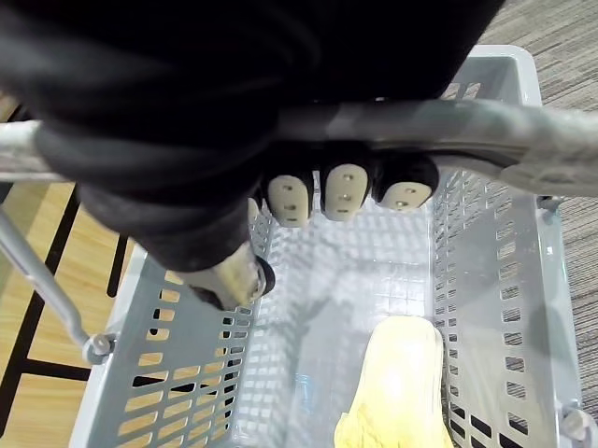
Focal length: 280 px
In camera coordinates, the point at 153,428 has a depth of eight inches.
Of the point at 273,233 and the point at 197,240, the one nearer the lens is the point at 197,240.
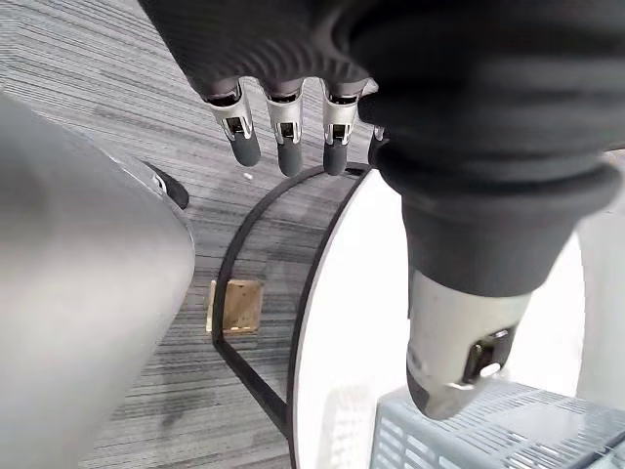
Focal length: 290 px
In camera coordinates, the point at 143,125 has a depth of twenty-one inches.
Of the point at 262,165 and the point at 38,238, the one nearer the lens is the point at 38,238.
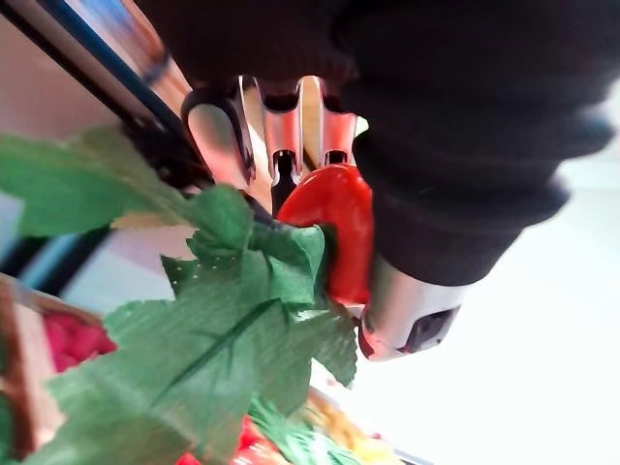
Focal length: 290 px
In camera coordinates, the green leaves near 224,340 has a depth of four inches.
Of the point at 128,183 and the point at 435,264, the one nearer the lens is the point at 435,264.
